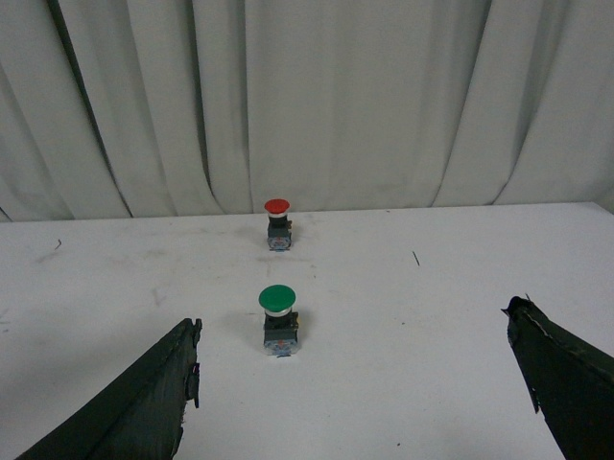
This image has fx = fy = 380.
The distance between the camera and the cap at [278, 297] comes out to 15.9 inches.
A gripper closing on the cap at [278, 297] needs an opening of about 1.5 inches.
